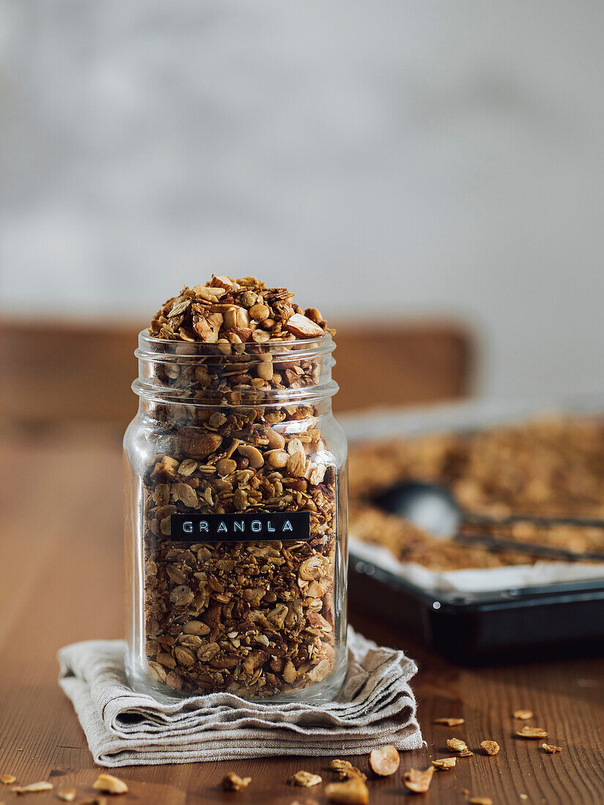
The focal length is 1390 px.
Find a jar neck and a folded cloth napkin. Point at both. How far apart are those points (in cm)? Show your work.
Jar neck: pixel (236, 375), depth ~ 55.1 cm
Folded cloth napkin: pixel (233, 716), depth ~ 55.6 cm
Gap in the image plane ~ 13.6 cm
Depth gap = 55.6 - 55.1 = 0.5 cm
Total distance = sqrt(gap in the image plane**2 + depth gap**2) = sqrt(13.6**2 + 0.5**2) = 13.6 cm
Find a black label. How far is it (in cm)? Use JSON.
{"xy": [239, 528], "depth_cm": 54.8}
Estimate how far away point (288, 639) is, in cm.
56.1
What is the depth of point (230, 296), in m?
0.568
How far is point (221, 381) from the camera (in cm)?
55.1
